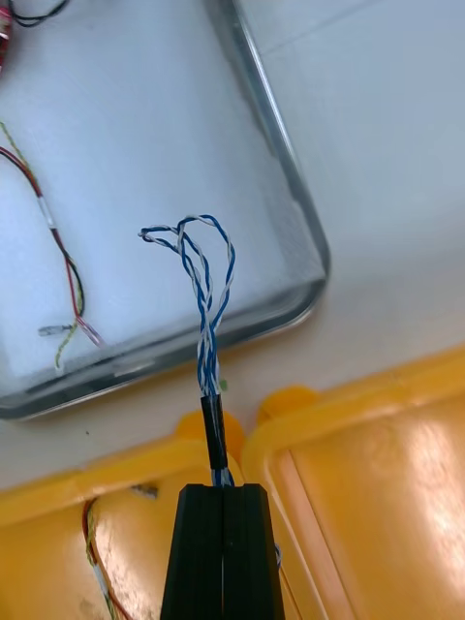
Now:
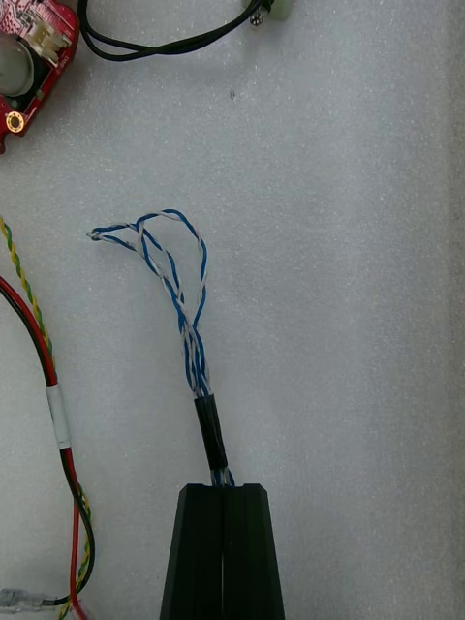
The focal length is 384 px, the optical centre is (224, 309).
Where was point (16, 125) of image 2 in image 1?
out of view
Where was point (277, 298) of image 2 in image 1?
[139, 119]
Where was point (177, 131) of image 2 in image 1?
[70, 52]
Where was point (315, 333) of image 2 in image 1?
[162, 131]
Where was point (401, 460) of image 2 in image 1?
[228, 187]
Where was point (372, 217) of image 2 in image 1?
[172, 62]
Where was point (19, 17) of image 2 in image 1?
out of view
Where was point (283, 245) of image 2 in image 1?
[134, 91]
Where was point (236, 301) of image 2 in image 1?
[119, 127]
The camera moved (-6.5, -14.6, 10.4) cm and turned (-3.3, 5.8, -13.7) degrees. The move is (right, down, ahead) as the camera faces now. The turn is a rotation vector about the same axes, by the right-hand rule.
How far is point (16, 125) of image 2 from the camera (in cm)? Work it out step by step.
Match in image 1: out of view, so can't triangulate
Depth by eye ≈ 12.1 cm
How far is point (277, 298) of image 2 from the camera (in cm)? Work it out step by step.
Match in image 1: (139, 119)
Lens distortion: small
Corrected for the turn = (139, 119) rotated by (3.3, -5.8, 13.7) degrees = (147, 66)
Disparity in y = 66 − 298 = -232 px
Pixels from centre = 66 − 309 = -243 px
Depth = (focal length × move down − pixels from centre × move ahead) ÷ disparity = (384 × (-14.6) − (-243) × 10.4) ÷ (-232) = (-5606.4 − (-2527.2)) ÷ (-232) = -3079.2 ÷ (-232) = 13.3 cm
